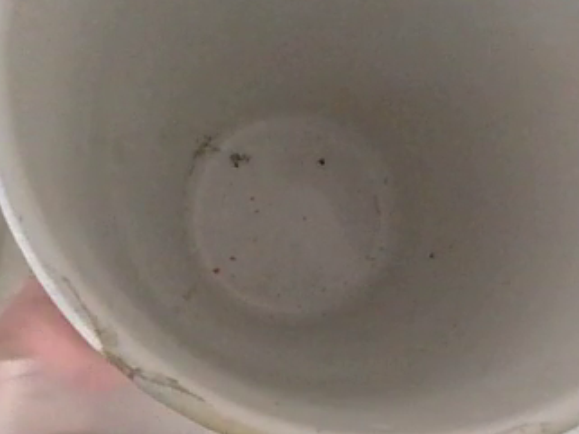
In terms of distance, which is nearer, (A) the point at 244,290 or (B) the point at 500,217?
(B) the point at 500,217

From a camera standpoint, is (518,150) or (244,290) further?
(244,290)

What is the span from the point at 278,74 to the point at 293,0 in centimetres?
2.1

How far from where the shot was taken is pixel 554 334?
76 millimetres

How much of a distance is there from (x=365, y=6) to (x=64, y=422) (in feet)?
0.939

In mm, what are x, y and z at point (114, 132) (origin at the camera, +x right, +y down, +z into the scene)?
(-23, -11, 95)

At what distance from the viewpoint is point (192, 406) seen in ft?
0.192

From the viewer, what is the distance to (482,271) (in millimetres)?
102

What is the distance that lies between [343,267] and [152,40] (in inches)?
2.39

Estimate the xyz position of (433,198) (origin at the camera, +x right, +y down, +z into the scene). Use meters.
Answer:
(0.026, -0.003, 0.126)

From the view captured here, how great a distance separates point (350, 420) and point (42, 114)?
43 mm

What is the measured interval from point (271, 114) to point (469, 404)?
84 mm

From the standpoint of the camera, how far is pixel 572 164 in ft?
0.296

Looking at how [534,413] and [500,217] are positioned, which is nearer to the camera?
[534,413]

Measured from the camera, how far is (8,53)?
6.6 centimetres

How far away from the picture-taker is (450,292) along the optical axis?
0.350 feet

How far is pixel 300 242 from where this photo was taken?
0.139 m

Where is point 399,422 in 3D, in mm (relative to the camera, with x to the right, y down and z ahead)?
(10, 18, 63)

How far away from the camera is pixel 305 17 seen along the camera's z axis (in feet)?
0.373

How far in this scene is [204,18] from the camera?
10.5cm

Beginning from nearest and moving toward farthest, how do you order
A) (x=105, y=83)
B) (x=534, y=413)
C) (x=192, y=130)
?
(x=534, y=413) → (x=105, y=83) → (x=192, y=130)

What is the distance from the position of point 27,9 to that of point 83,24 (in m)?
0.012

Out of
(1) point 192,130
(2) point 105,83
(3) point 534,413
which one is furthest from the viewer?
(1) point 192,130
